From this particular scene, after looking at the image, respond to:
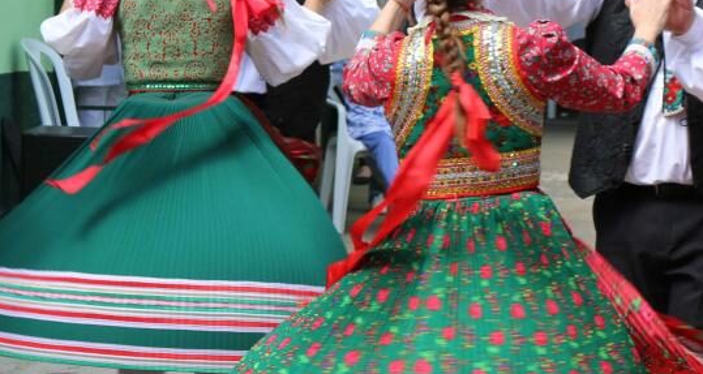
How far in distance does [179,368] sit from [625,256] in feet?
3.68

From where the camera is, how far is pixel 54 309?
505 cm

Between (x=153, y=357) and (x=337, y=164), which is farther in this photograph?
(x=337, y=164)

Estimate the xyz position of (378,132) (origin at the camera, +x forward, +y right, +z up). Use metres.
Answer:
(9.94, 0.14, 0.27)

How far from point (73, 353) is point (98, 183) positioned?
47 cm

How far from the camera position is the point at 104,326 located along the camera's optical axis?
16.4 feet

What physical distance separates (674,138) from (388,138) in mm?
5422

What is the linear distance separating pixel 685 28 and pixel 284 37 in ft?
4.81

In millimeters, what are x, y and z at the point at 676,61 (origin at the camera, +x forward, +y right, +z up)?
(4365, 702, 271)

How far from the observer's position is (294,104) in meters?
7.40

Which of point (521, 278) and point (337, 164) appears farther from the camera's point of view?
point (337, 164)

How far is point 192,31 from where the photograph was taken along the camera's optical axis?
207 inches

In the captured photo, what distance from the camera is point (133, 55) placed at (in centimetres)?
532

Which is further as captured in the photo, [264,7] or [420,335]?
[264,7]

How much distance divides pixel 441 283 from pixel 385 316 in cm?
12

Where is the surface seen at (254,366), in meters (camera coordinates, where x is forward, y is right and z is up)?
(3.81, -0.19, -0.35)

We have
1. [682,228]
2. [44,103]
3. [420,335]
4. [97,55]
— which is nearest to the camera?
[420,335]

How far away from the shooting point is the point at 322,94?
7.62 meters

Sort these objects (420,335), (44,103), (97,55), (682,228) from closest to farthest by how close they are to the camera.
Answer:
(420,335) < (682,228) < (97,55) < (44,103)

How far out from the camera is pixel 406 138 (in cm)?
396

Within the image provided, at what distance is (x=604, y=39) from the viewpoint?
4661 millimetres

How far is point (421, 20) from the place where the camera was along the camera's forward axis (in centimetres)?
406

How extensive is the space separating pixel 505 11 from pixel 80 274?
4.21 ft
